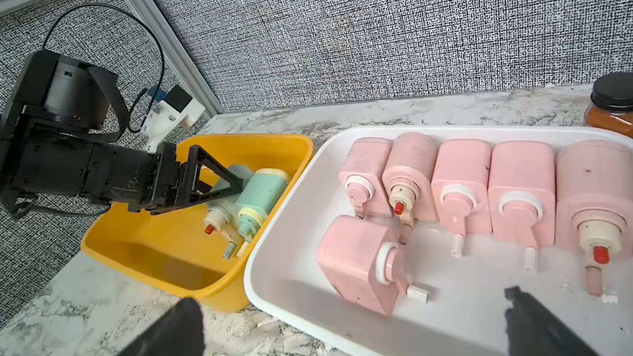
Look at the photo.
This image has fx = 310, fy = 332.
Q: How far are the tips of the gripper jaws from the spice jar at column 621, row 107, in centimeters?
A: My estimate: 32.1 cm.
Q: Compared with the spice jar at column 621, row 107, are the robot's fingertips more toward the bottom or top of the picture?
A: The robot's fingertips are nearer the bottom of the picture than the spice jar at column 621, row 107.
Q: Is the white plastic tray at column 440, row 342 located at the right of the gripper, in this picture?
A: yes
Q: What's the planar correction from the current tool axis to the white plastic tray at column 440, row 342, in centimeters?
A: Move 7.8 cm right and 19.2 cm down.
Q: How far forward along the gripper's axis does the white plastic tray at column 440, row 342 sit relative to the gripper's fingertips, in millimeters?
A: 115 mm along the approach axis.
